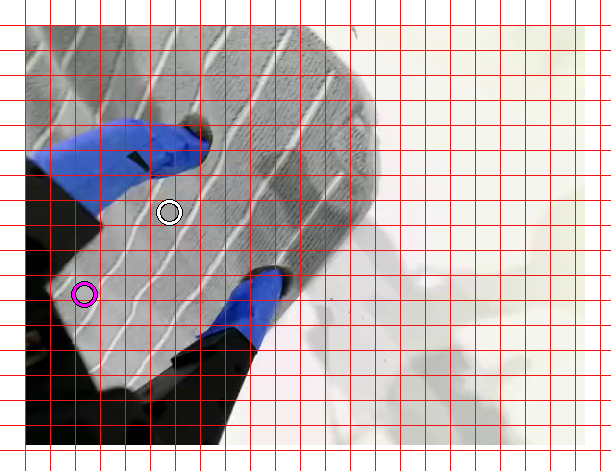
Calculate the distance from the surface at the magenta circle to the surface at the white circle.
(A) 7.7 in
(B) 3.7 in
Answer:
B
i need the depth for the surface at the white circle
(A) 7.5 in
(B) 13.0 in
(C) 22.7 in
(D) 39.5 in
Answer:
A
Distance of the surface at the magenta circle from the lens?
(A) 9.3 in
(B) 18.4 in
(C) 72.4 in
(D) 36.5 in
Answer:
A
